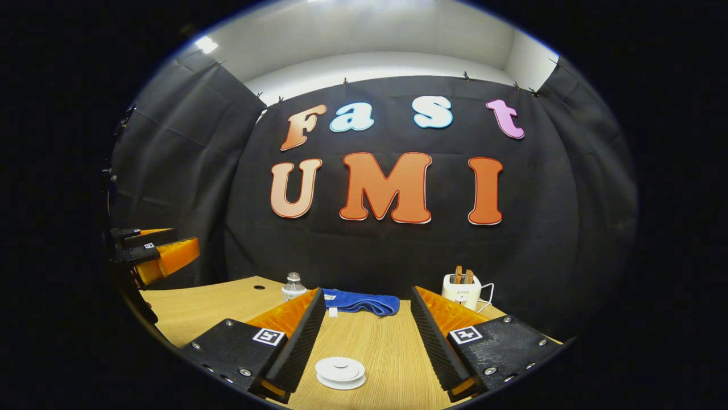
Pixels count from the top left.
Estimate the true distance between the blue cloth at (361, 302) and the point at (429, 156). [inches] Tell me briefly.
approx 26.4 inches
What's the camera depth reading for the point at (282, 227), in inches? Tell me briefly.
Roughly 30.8 inches.
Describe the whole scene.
A wide fisheye camera looks past two black and orange gripper fingers at a light wooden table. On the table are a round white object, a blue cloth, a clear bottle and a white toaster-like appliance. Black curtains hang behind it, with big coloured letters on the back one.
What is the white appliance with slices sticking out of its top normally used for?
It looks like a toaster, which is used for toasting bread.
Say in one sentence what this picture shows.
A fisheye view shows a two-fingered gripper over a wooden table with a few items on it, in front of a black backdrop with large colourful letters.
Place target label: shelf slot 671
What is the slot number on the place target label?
The slot number is 671.
